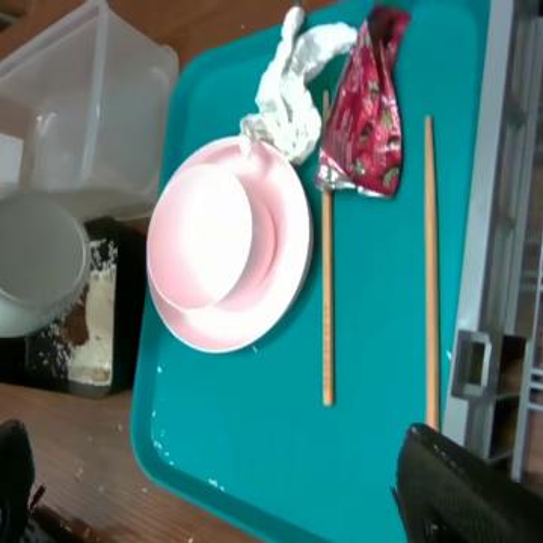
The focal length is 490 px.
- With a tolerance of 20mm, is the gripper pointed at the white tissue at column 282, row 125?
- no
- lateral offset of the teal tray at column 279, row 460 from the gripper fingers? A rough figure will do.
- I'd say 5cm right.
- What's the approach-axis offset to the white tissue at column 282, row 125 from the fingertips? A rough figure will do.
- Around 33cm forward.
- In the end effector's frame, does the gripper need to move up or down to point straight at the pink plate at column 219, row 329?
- You'd move down.
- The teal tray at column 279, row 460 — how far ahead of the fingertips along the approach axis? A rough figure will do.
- Approximately 21cm.
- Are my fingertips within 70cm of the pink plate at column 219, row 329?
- yes
